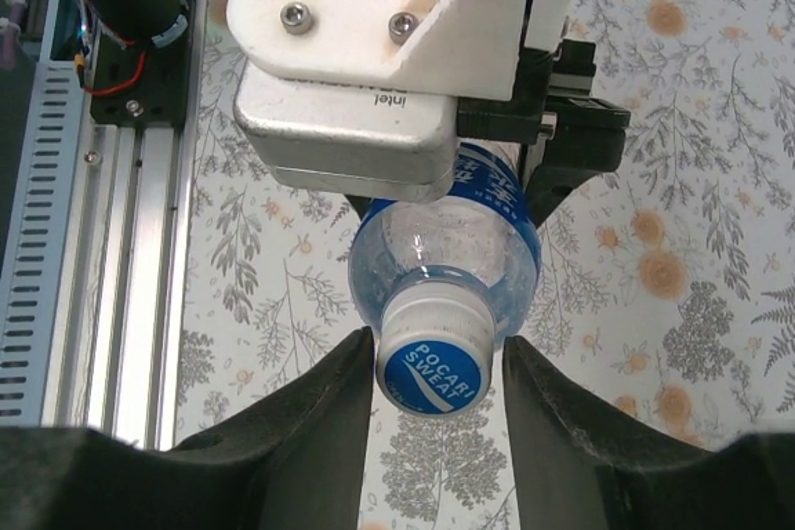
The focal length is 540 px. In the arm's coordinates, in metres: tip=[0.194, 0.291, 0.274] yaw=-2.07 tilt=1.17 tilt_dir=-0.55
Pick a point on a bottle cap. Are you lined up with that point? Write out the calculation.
Bottle cap: at (435, 362)
Spot straight below the gripper: (438, 346)
Error right in the picture ≈ -0.001 m
Error up in the picture ≈ -0.006 m
Picture right, in the arm's axes = (cos(yaw), sin(yaw)) = (cos(-2.07), sin(-2.07)) = (-0.479, -0.878)
Picture up, in the arm's axes = (-sin(yaw), cos(yaw)) = (0.878, -0.479)
Move = error right × picture right + error up × picture up = -0.001 × (-0.479, -0.878) + (-0.006) × (0.878, -0.479) = (-0.005, 0.004) m
Goal = tip + move = (0.194, 0.291) + (-0.005, 0.004) = (0.189, 0.295) m
Length of the move = √((-0.005)² + 0.004²) = 0.006 m
Lined up (within 0.02 m)? 0.006 < 0.02, so yes
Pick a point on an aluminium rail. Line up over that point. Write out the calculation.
Aluminium rail: at (83, 224)
Spot straight below the gripper: (438, 346)
Error right in the picture ≈ -0.245 m
Error up in the picture ≈ 0.134 m
Picture right, in the arm's axes = (cos(yaw), sin(yaw)) = (cos(-2.07), sin(-2.07)) = (-0.479, -0.878)
Picture up, in the arm's axes = (-sin(yaw), cos(yaw)) = (0.878, -0.479)
Move = error right × picture right + error up × picture up = -0.245 × (-0.479, -0.878) + 0.134 × (0.878, -0.479) = (0.235, 0.151) m
Goal = tip + move = (0.194, 0.291) + (0.235, 0.151) = (0.429, 0.442) m
Length of the move = √(0.235² + 0.151²) = 0.279 m
Lined up before the move (within 0.02 m)? 0.279 ≥ 0.02, so no
